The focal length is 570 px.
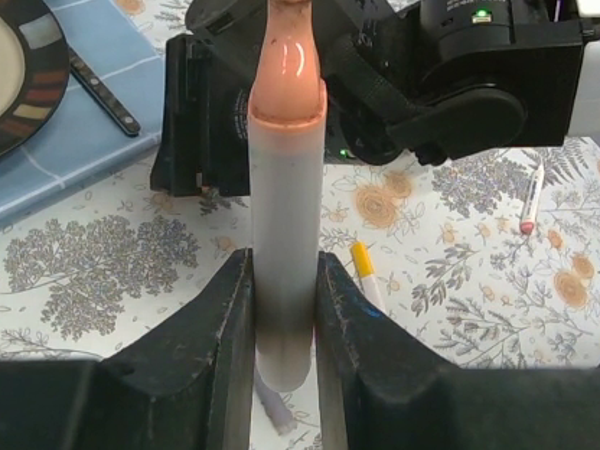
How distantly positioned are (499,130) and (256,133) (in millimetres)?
170

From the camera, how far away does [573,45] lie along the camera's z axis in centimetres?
21.1

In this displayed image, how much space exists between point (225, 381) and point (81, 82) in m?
0.440

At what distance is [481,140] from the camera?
9.77 inches

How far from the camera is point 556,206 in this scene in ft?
2.041

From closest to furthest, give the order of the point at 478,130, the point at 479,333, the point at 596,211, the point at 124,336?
1. the point at 478,130
2. the point at 124,336
3. the point at 479,333
4. the point at 596,211

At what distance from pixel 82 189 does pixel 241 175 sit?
13.8cm

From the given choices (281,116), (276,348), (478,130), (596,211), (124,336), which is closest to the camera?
(281,116)

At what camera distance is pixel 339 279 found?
0.120 meters

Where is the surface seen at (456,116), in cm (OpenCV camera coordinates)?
(6.6, -4.6, 23.7)

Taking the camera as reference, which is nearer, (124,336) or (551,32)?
(551,32)

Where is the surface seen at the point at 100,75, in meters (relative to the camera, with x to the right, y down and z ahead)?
(-0.168, -0.125, 0.465)

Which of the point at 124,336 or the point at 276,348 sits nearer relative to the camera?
the point at 276,348

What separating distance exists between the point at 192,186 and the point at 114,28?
226mm

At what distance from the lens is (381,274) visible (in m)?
0.483

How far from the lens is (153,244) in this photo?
415 mm

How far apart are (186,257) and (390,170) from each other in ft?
0.745

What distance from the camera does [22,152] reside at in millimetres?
404

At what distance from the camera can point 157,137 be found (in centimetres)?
43.9

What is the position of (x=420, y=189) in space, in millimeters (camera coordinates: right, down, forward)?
(117, -35, 552)

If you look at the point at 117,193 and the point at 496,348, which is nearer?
the point at 117,193

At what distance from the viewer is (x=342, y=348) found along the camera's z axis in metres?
0.086

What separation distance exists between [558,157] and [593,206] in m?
0.069
